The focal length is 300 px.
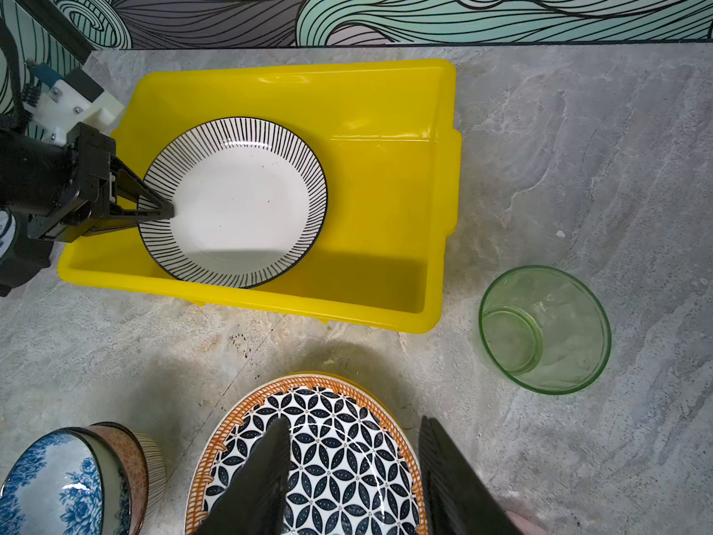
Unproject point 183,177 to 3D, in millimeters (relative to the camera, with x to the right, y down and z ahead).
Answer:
(-210, -102, 361)

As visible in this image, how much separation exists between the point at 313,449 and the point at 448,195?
0.25m

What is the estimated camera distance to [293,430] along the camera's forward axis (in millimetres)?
291

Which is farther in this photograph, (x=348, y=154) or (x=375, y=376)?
(x=348, y=154)

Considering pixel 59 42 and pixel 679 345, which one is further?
pixel 59 42

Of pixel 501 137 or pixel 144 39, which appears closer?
pixel 501 137

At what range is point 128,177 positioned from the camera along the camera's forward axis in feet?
0.98

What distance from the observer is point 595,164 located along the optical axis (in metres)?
0.33

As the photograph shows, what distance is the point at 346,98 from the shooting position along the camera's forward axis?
0.33 meters

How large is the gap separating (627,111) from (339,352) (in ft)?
1.35

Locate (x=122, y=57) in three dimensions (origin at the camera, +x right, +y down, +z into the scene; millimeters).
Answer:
(-425, -356, 535)

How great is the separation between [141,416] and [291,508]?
0.641 feet

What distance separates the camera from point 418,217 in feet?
1.13

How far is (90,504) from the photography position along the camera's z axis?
26.8 cm

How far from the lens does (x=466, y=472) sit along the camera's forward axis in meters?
0.07

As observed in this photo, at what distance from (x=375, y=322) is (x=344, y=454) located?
136mm

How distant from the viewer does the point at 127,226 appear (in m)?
0.30
